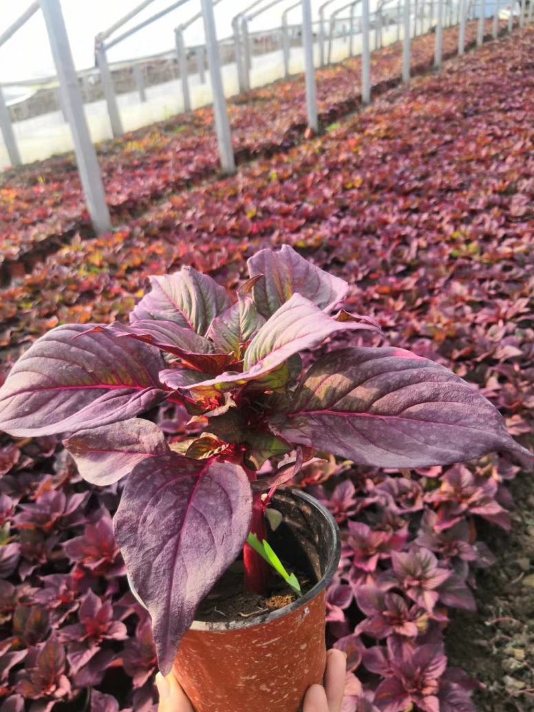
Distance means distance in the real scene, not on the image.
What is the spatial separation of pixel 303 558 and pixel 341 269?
2.91 m

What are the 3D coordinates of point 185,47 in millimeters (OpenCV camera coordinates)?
(-1745, -6611, 12329)

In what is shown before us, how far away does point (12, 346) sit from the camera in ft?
10.5

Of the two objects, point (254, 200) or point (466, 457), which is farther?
point (254, 200)

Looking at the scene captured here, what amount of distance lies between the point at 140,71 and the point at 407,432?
12.7 m

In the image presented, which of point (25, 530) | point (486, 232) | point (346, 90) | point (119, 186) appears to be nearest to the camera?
point (25, 530)

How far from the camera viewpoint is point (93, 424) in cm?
62

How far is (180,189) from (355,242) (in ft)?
12.1

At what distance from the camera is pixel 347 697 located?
135 centimetres

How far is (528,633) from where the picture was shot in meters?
1.63

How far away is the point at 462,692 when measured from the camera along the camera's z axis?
4.53 feet

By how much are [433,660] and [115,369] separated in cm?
117

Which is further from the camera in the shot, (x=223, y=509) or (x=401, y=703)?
(x=401, y=703)

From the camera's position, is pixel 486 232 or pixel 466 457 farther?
pixel 486 232

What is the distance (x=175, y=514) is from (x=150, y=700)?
105 centimetres

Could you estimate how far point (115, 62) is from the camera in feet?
33.6

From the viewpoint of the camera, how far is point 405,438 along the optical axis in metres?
0.65

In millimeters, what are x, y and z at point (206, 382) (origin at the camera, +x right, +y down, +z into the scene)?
(-67, 29, 637)

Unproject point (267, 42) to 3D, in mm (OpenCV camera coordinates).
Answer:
(9, -8844, 16288)

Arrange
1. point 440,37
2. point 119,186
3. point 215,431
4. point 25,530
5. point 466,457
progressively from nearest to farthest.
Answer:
point 466,457 → point 215,431 → point 25,530 → point 119,186 → point 440,37

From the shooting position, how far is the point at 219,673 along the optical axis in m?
0.82

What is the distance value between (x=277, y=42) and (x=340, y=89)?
5406 mm

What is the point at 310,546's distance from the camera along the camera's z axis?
36.6 inches
